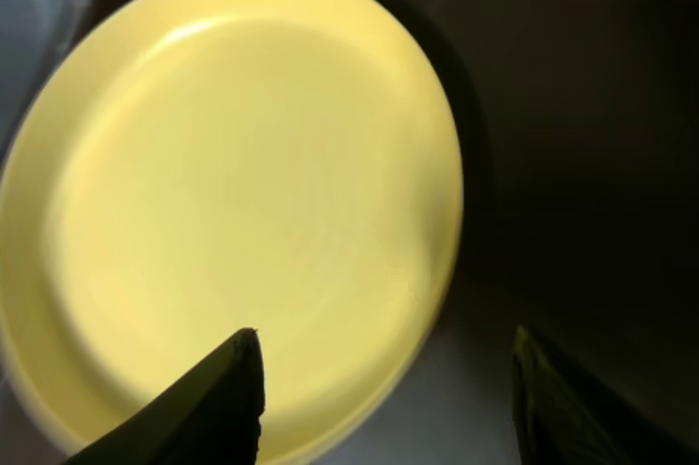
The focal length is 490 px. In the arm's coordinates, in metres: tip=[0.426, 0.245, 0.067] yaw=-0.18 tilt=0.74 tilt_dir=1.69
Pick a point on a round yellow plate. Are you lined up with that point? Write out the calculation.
Round yellow plate: pixel (231, 176)
Where the gripper would land if it went straight down: (433, 354)
Error right in the picture ≈ -0.077 m
Error up in the picture ≈ 0.064 m
Picture right, in the arm's axes = (cos(yaw), sin(yaw)) = (cos(-0.18), sin(-0.18)) = (0.984, -0.179)
Picture up, in the arm's axes = (-sin(yaw), cos(yaw)) = (0.179, 0.984)
Move = error right × picture right + error up × picture up = -0.077 × (0.984, -0.179) + 0.064 × (0.179, 0.984) = (-0.064, 0.077) m
New position = tip + move = (0.426, 0.245) + (-0.064, 0.077) = (0.362, 0.322) m
Length of the move = √((-0.064)² + 0.077²) = 0.100 m
Lined up (within 0.02 m)? 0.100 ≥ 0.02, so no
